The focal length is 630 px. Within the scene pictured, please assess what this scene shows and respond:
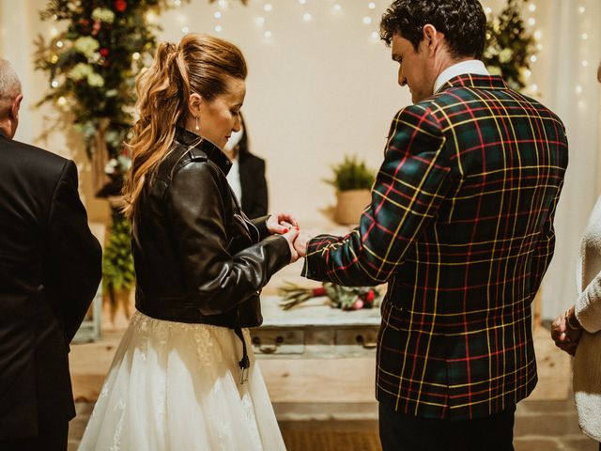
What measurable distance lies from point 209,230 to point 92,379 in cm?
258

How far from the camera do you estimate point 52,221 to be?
1.51m

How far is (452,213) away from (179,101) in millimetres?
763

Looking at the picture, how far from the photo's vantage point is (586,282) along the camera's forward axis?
178 cm

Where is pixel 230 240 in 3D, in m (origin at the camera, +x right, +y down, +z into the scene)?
(-0.19, 0.04, 1.67)

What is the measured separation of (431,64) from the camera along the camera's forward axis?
1494mm

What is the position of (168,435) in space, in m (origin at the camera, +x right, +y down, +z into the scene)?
(-0.33, 0.53, 1.58)

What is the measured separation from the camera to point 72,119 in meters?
4.21

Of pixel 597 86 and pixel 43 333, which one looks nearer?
pixel 43 333

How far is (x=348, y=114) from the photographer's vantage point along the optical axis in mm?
5051

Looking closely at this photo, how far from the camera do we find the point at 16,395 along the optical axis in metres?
1.52

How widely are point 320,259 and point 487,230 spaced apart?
396 millimetres

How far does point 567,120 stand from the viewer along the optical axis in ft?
13.7

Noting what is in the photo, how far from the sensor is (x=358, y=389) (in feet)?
12.0

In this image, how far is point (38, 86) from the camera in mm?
4133

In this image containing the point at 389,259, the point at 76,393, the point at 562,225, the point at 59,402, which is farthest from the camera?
the point at 562,225

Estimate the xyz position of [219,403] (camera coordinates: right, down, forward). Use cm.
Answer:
(-21, 46, 161)

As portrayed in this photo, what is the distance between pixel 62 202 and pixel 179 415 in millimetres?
603

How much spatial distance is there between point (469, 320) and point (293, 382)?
2456mm

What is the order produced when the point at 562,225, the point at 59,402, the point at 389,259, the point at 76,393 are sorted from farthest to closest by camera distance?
the point at 562,225, the point at 76,393, the point at 59,402, the point at 389,259

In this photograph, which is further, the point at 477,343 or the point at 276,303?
the point at 276,303

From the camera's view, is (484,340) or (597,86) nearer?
(484,340)

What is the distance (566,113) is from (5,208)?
3703mm
